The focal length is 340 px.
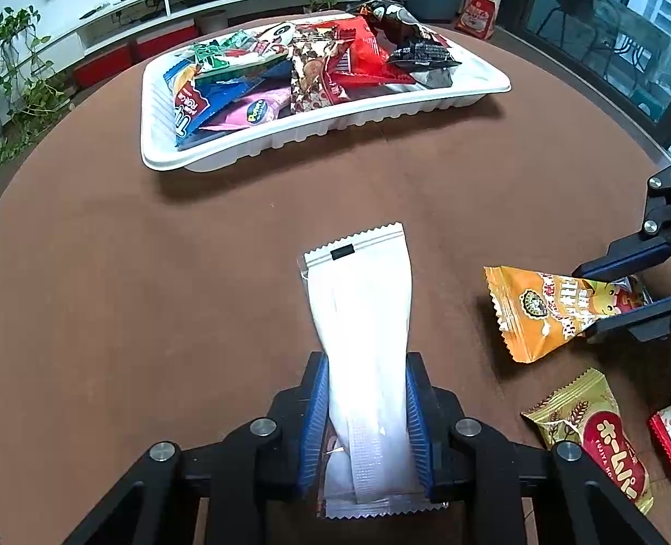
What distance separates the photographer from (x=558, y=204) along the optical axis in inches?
6.99

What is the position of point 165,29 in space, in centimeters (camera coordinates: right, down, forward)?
(-89.2, -121.3, 119.8)

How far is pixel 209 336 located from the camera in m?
0.134

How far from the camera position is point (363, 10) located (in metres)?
0.228

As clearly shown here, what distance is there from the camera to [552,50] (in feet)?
4.876

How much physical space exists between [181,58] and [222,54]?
103 millimetres

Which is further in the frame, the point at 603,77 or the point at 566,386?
the point at 603,77

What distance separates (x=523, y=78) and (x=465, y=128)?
17.4 centimetres

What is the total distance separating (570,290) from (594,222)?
88 millimetres

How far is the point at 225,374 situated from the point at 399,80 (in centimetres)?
21.8

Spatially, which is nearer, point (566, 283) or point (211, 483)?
point (211, 483)

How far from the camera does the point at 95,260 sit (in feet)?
0.507

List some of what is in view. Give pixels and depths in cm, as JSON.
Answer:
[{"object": "long white snack packet", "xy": [361, 320], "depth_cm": 12.0}, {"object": "white tray", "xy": [320, 129], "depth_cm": 19.8}]

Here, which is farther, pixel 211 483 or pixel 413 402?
pixel 413 402

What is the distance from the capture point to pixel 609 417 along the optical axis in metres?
0.103

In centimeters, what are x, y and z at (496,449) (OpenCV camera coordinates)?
(3.5, 3.9, 6.0)

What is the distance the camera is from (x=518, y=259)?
15.5cm

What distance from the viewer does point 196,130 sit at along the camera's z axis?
0.189 m
